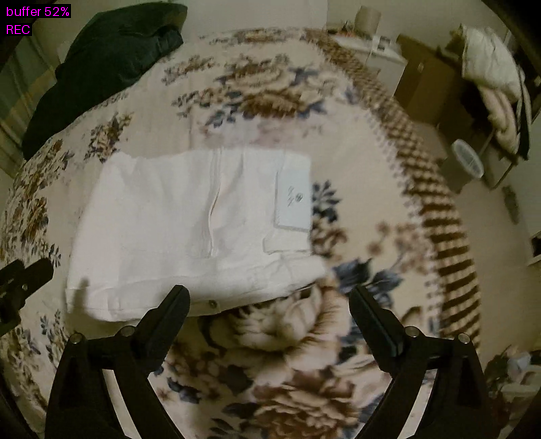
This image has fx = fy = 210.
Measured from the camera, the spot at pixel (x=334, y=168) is 10.5 inches away.
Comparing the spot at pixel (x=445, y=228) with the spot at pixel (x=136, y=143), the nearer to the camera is the spot at pixel (x=445, y=228).
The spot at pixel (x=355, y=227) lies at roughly 9.0 inches from the camera.
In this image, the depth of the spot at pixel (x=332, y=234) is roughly 9.0 inches.
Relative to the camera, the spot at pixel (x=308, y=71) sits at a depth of 15.8 inches.
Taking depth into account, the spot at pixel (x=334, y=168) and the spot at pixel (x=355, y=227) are 3.6 inches apart.
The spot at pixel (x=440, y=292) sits 7.3 inches from the camera.
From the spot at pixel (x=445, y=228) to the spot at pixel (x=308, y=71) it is 18.0 inches.
